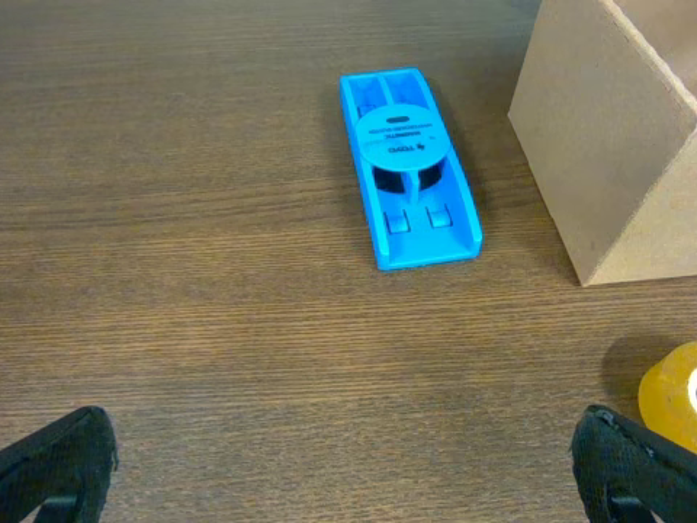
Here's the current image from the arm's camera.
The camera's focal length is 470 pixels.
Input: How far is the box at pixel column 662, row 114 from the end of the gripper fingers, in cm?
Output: 15.8 cm.
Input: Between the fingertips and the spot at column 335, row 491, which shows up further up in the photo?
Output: The fingertips.
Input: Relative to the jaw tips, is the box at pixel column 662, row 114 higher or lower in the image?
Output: Higher.
